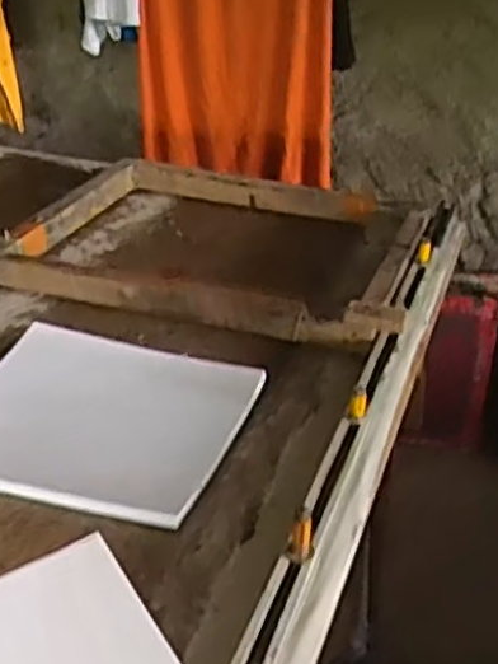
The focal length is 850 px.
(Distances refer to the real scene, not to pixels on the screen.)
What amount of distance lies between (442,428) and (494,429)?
0.453 feet

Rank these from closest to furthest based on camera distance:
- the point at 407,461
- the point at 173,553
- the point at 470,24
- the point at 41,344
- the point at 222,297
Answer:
the point at 173,553 < the point at 41,344 < the point at 222,297 < the point at 470,24 < the point at 407,461

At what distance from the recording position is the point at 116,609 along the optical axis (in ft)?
1.412

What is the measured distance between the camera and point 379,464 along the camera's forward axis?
793 mm

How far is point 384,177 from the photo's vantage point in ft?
7.046

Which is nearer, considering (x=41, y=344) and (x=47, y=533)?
(x=47, y=533)

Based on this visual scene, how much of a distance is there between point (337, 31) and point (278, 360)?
3.772ft

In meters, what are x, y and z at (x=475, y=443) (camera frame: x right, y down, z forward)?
(0.579, 0.284, 2.137)

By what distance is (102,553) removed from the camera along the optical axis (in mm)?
454

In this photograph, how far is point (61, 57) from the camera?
2254 millimetres

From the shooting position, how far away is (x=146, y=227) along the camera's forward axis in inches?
50.32

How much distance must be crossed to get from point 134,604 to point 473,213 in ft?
6.071

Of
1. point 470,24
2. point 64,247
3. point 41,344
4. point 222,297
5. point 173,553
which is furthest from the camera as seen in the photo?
point 470,24

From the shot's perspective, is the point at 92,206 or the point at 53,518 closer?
the point at 53,518

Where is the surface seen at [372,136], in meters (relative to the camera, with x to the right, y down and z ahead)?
(0.308, -0.484, 2.109)

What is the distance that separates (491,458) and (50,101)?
1485 mm

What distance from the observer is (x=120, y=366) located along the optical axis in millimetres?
864

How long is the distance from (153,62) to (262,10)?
0.990 feet

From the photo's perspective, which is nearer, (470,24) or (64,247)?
(64,247)

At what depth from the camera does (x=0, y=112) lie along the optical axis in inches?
86.27

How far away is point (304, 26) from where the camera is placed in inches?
72.76

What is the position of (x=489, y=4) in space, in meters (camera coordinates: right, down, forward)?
(0.554, -0.753, 1.936)

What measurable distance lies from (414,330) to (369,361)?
143 mm
